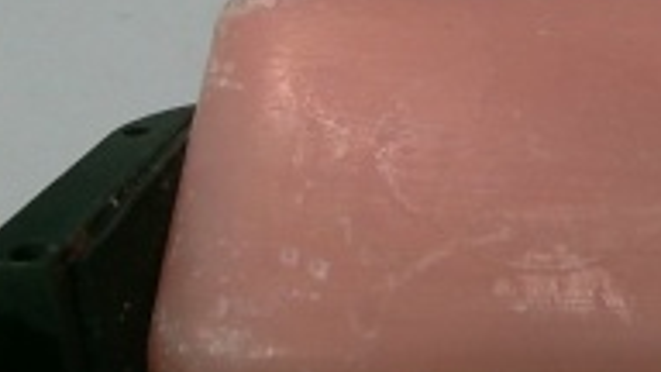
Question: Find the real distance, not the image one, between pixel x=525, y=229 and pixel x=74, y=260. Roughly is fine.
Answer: 0.04m

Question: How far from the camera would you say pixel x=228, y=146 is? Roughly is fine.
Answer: 0.08m

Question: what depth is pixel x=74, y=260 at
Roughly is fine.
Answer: 0.07m

